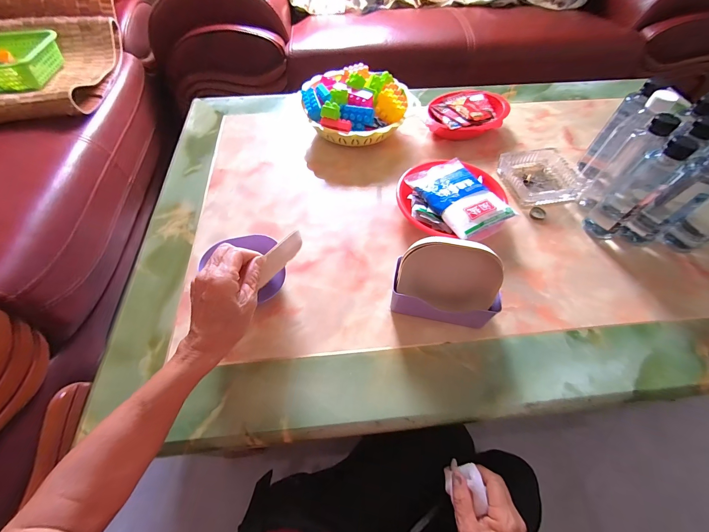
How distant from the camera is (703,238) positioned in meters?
0.493

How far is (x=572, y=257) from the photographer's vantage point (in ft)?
1.703

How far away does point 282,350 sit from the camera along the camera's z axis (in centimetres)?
42.5

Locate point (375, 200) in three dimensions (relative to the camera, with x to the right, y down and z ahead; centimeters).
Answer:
(4.0, -12.7, 59.4)

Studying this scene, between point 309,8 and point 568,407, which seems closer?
point 568,407

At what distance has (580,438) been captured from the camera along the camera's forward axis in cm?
89.7

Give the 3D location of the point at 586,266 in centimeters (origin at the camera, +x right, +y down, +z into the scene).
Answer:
(38.7, 0.0, 51.0)

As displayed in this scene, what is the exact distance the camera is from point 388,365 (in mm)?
417

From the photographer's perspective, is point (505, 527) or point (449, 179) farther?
point (449, 179)

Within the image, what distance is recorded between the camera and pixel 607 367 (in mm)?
422

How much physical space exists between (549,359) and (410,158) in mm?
451

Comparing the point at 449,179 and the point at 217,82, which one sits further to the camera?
the point at 217,82

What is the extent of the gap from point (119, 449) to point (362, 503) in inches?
12.02

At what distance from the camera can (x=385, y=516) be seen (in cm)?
40.5

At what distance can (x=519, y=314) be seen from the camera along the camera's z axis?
0.463m

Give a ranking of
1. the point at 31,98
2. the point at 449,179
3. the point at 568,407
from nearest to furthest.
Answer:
1. the point at 568,407
2. the point at 449,179
3. the point at 31,98

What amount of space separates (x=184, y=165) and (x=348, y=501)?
0.678 metres

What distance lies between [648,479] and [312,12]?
6.209 ft

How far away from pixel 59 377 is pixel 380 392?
30.98 inches

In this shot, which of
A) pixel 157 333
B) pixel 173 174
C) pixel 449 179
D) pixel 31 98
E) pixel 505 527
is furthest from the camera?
pixel 31 98

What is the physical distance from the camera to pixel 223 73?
1.145 meters

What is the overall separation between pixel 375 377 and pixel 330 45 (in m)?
1.191

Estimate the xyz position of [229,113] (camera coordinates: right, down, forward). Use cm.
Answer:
(-30.6, -37.3, 74.9)
